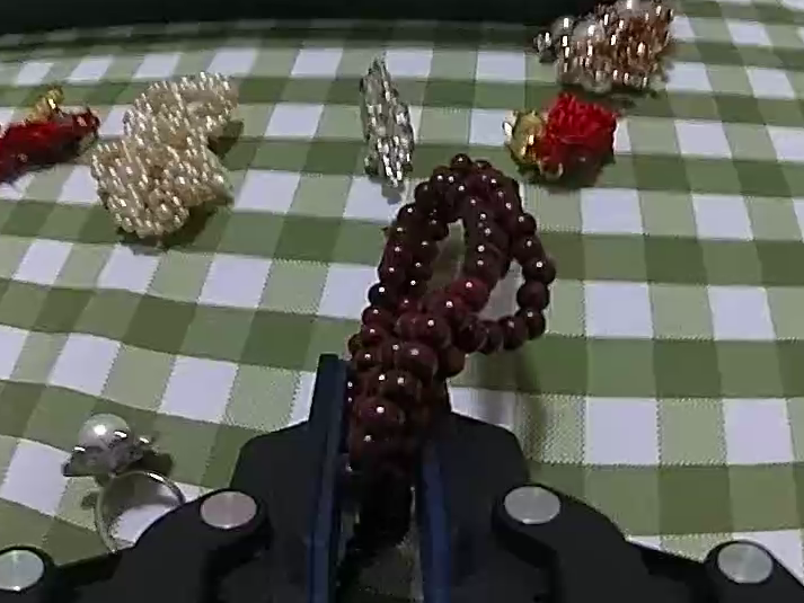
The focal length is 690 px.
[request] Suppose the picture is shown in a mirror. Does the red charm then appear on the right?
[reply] No.
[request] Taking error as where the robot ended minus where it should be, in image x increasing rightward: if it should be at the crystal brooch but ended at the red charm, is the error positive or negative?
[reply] Positive.
